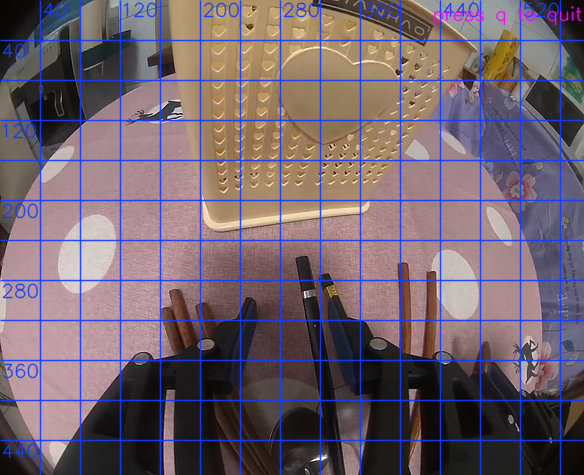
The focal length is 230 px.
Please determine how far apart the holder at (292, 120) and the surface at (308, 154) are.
Roughly 25 millimeters.
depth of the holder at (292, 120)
Roughly 88 millimeters.
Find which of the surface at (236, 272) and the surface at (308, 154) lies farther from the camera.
The surface at (236, 272).
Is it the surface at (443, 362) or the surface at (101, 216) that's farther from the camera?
The surface at (101, 216).
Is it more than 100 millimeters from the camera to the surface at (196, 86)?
No.
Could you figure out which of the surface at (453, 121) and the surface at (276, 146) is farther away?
The surface at (453, 121).
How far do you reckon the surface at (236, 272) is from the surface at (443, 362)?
Roughly 121 millimeters.
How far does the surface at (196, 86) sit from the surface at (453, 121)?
Roughly 768 millimeters.
